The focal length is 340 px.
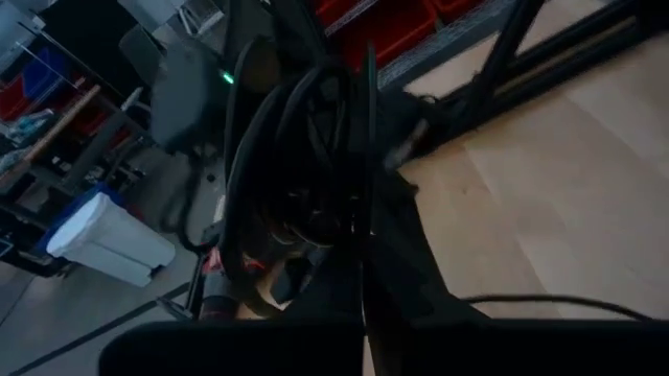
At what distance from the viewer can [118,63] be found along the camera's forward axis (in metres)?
3.684

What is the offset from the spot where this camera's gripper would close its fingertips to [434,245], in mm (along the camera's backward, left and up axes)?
(-272, -100, -43)

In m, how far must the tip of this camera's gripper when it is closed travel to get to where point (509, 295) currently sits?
0.257

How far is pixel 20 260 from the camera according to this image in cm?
306.5

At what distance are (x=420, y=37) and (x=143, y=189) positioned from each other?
3108mm

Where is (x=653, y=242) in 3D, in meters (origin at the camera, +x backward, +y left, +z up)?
(-0.269, -0.255, -0.042)

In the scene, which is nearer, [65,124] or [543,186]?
[543,186]

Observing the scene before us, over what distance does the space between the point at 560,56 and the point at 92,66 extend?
447.4 cm

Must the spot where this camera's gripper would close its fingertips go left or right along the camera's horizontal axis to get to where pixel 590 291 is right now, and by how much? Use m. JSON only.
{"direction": "right", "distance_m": 0.196}

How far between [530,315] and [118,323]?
2643mm

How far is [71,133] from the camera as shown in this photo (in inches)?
131.24

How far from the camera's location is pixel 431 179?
444mm

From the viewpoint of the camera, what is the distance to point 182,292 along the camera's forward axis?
6.645ft

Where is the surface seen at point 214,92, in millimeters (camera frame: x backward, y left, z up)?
(-203, 73, 59)

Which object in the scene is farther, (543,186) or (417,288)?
(543,186)

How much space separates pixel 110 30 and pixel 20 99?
51.42 inches

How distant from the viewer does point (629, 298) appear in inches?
10.09

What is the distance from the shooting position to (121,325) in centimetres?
218.2

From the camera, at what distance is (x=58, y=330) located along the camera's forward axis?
8.807 ft

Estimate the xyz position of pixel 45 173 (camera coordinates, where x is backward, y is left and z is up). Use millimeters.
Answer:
(-2622, 2283, 132)

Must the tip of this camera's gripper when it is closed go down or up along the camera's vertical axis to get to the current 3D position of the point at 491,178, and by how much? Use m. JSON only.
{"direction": "up", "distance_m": 0.034}

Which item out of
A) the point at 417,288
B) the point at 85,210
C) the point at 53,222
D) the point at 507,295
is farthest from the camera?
the point at 53,222

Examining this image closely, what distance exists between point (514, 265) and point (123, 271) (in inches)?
99.56

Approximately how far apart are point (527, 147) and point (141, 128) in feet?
12.244

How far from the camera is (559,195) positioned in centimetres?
33.4

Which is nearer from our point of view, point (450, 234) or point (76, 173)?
point (450, 234)

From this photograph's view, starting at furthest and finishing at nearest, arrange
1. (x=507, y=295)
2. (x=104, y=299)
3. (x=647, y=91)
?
(x=104, y=299)
(x=647, y=91)
(x=507, y=295)
